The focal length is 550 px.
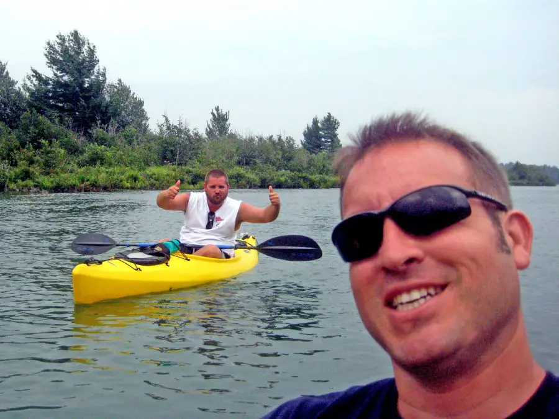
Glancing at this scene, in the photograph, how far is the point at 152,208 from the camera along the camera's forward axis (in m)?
20.5

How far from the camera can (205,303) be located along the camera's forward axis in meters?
6.45

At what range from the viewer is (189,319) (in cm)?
573

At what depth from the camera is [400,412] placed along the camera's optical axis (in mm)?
1302

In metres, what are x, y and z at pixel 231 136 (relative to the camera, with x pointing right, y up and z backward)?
(-5.35, 8.15, -61.38)

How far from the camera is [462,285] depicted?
1.19m

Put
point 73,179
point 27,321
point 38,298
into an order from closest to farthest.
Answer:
point 27,321
point 38,298
point 73,179

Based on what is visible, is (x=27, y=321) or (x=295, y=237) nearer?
(x=27, y=321)

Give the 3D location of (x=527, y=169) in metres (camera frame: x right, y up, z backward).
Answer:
(34.06, 5.54, -75.75)

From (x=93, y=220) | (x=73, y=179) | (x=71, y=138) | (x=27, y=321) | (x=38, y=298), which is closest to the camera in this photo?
(x=27, y=321)

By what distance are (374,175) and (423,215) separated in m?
0.19

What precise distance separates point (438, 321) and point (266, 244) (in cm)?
658

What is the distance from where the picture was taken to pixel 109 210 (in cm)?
1944

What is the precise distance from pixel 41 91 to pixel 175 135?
11.6m

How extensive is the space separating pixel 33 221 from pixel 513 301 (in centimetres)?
1555

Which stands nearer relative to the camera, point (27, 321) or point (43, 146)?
point (27, 321)

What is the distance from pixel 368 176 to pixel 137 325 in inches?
181

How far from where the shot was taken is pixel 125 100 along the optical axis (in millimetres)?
67875

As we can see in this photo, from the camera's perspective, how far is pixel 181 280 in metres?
6.99

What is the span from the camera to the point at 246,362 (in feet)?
14.9

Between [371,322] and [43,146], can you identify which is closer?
[371,322]

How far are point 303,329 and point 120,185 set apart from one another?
1229 inches

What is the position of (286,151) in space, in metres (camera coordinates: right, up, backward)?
(0.75, 6.15, -58.12)
